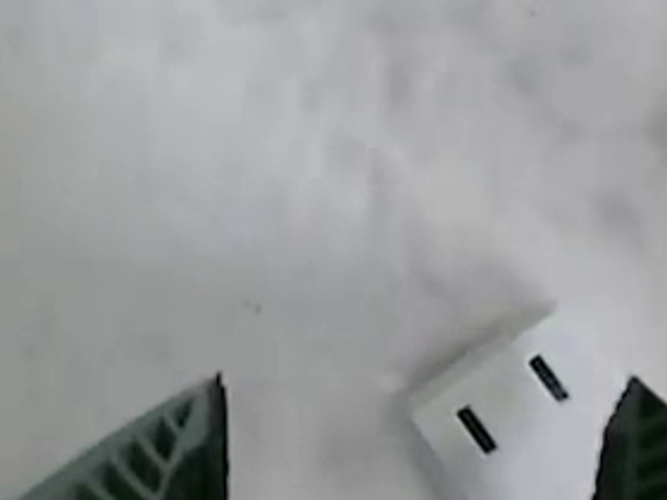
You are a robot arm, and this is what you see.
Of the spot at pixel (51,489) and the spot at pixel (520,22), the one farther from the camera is the spot at pixel (520,22).
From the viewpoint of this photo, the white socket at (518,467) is 16.3 centimeters away.
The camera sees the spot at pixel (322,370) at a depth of 17.3 centimeters.
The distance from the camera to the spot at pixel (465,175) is 17.4 centimeters.
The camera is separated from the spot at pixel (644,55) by 17.2 centimeters.
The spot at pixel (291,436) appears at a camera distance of 17.2 centimeters.
